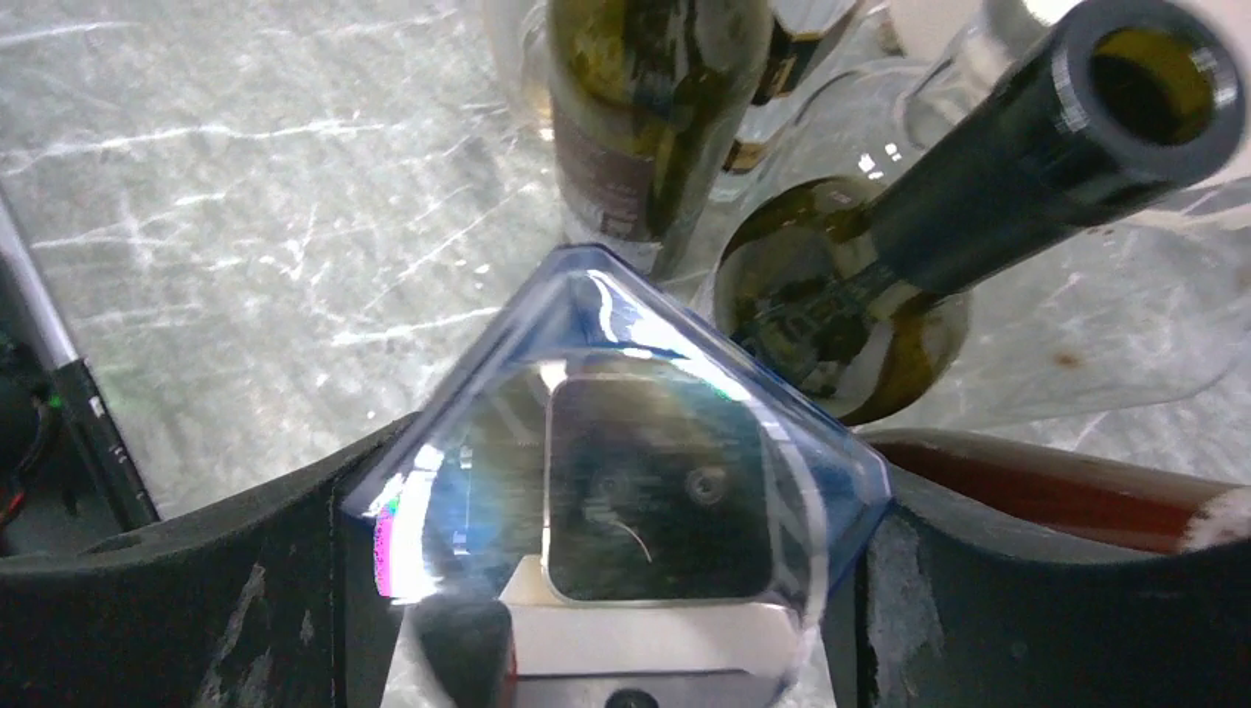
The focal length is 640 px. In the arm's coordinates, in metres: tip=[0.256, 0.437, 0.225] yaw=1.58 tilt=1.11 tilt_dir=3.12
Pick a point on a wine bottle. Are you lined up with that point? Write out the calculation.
Wine bottle: pixel (658, 59)
Spot straight below the gripper: (612, 431)
Error right in the image ~ 0.013 m
Error up in the image ~ 0.115 m
Image right, in the arm's axes = (cos(yaw), sin(yaw)) = (cos(1.58), sin(1.58)) = (-0.009, 1.000)
Image up, in the arm's axes = (-sin(yaw), cos(yaw)) = (-1.000, -0.009)
Move = error right * image right + error up * image up = 0.013 * (-0.009, 1.000) + 0.115 * (-1.000, -0.009) = (-0.115, 0.012) m
Target = tip + move = (0.256, 0.437) + (-0.115, 0.012) = (0.141, 0.449) m
Length of the move = sqrt((-0.115)**2 + 0.012**2) = 0.116 m
Lined up (within 0.02 m)? 0.116 >= 0.02, so no
